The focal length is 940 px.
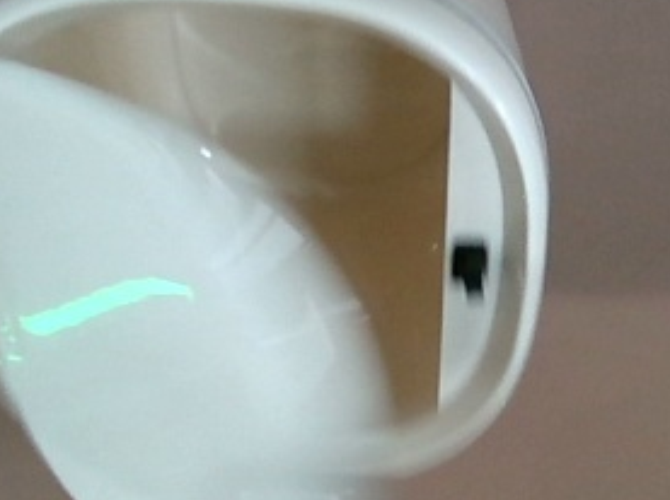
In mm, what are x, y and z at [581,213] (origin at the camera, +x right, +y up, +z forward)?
(93, 14, 345)

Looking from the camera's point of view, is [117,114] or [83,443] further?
[83,443]

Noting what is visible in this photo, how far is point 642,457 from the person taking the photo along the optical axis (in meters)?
0.408

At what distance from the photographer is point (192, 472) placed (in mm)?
237

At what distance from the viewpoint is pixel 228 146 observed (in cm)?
34.2

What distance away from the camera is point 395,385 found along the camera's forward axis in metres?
0.231

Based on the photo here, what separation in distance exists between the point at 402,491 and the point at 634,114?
0.209 meters

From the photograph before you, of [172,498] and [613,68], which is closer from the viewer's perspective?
[172,498]

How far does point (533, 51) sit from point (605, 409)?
168 mm

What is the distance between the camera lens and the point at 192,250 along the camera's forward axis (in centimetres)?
20.9

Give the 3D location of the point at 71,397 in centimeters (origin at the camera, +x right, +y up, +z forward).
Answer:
(-6.0, -3.4, 23.1)

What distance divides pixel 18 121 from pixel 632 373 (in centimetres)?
27.5

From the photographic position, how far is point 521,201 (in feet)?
0.640

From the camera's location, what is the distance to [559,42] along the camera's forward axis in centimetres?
31.0

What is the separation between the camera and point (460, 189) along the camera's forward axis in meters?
0.194

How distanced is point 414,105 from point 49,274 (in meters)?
0.150

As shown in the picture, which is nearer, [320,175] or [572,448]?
[320,175]

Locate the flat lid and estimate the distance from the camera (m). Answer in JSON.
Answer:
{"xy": [172, 380], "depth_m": 0.225}
